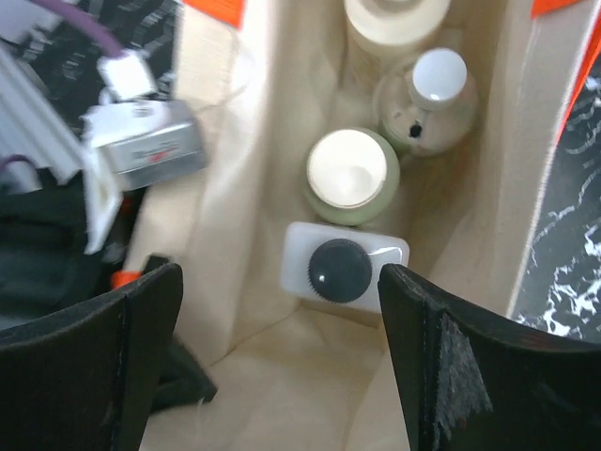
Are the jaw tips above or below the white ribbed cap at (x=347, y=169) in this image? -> The jaw tips appear below the white ribbed cap at (x=347, y=169) in the image.
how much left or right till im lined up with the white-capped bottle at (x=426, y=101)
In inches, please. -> Estimate: 3.2 inches to the right.
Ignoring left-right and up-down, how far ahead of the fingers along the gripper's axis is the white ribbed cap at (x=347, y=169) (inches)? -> Roughly 3.3 inches.
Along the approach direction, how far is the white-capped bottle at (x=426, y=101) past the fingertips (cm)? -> The white-capped bottle at (x=426, y=101): 10.4 centimetres.
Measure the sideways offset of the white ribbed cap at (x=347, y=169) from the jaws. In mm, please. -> Close to 37 millimetres to the right.
